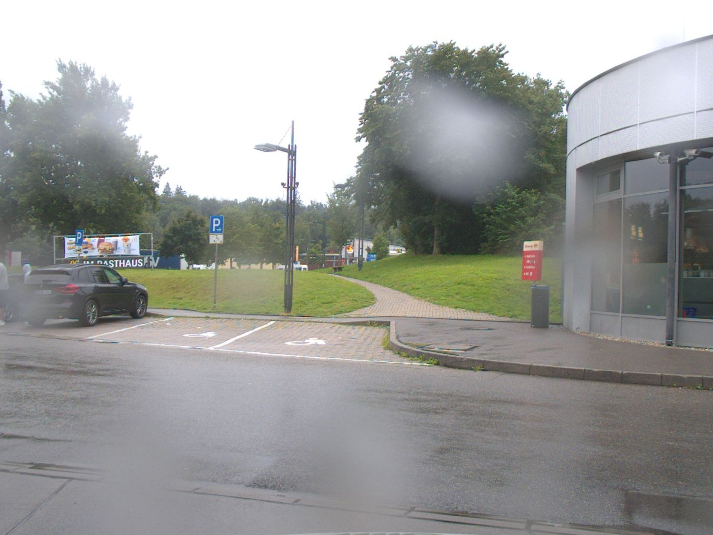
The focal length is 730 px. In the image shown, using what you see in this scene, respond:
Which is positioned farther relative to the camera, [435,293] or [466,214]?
[466,214]

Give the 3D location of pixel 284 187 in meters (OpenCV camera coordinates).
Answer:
(-2.30, -2.45, 23.25)

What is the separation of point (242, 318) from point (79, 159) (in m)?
40.7

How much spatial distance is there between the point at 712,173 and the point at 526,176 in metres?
26.8

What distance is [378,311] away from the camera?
22570mm

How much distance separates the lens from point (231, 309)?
24.6 m

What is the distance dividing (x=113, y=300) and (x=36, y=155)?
108 ft

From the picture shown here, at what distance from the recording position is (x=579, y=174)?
1695 centimetres

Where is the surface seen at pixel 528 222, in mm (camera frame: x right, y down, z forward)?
(9447, -2354, 40032)

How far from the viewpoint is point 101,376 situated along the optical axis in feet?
34.2

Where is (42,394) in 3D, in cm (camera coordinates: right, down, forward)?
(-382, 148, 880)

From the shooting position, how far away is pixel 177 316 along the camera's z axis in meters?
22.8

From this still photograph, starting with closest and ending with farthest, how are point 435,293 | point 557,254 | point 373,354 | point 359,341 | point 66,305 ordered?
point 373,354
point 359,341
point 66,305
point 435,293
point 557,254

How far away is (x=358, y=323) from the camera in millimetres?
19410

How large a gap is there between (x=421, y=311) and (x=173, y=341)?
8.44 metres

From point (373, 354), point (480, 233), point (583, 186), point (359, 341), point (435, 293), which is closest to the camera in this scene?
point (373, 354)

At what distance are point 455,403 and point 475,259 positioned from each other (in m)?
33.1

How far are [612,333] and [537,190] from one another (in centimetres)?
2780

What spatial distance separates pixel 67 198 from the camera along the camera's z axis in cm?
5526

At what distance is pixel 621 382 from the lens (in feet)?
33.1

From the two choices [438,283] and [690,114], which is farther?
[438,283]

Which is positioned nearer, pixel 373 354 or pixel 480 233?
pixel 373 354

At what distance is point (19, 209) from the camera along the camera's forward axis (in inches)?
1960
